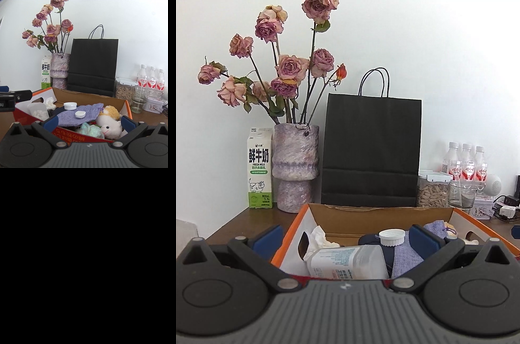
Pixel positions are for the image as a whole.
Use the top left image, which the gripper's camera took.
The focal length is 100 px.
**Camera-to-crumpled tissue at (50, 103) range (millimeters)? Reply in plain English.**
It's roughly 364 millimeters from the lens.

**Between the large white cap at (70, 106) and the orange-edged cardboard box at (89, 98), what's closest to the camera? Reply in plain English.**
Pretty sure it's the large white cap.

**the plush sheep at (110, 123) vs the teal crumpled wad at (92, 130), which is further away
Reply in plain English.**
I'd go with the plush sheep.

